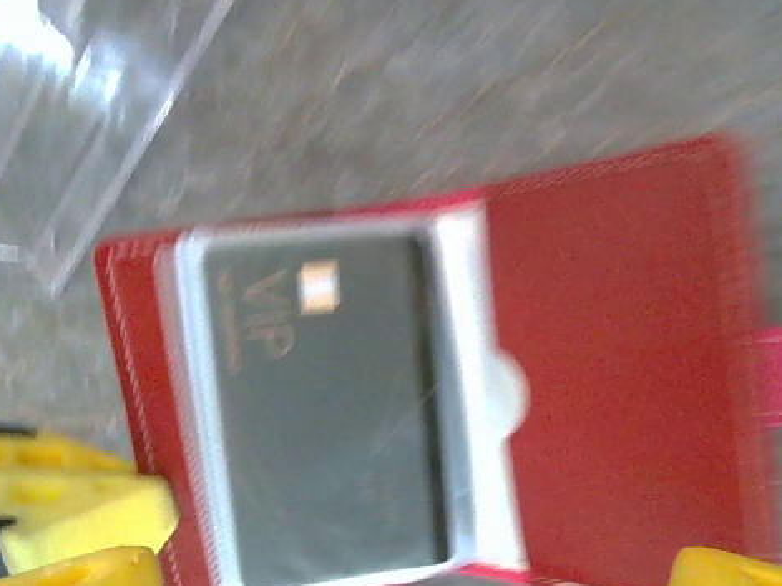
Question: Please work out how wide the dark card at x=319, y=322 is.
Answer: My estimate is 5.1 centimetres.

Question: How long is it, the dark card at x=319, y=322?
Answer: It comes to about 8.4 centimetres.

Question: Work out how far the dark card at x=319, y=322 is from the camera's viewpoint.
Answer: Estimated at 15.5 centimetres.

